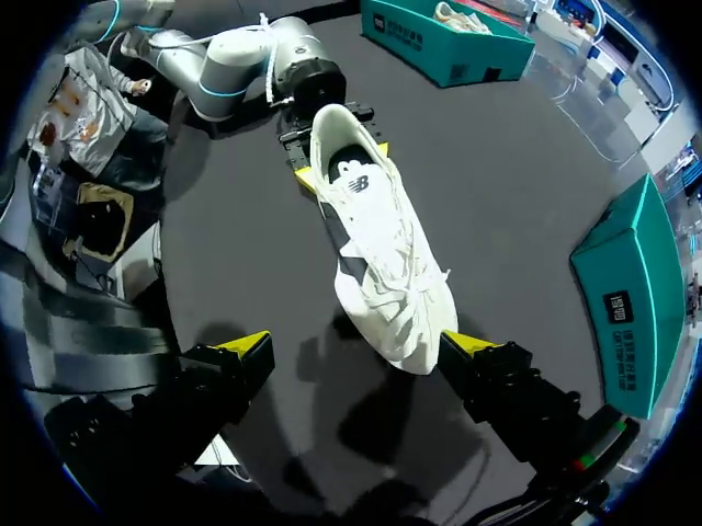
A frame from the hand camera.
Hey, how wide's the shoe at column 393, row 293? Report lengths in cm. 8.2
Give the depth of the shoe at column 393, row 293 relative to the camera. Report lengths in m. 0.184
